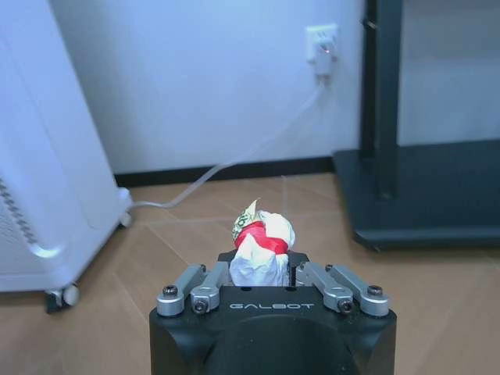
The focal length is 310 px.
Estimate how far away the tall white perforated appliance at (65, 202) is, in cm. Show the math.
Actual size ~ 46.5 cm
Edges: (65, 51), (65, 287)
Size in the image = 287 - 51 = 236 px
Depth = focal length * actual size / size in the image = 310 * 46.5 / 236 = 61.1 cm
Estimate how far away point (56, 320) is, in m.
0.604
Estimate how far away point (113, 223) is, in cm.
73.4
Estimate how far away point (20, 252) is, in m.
0.537
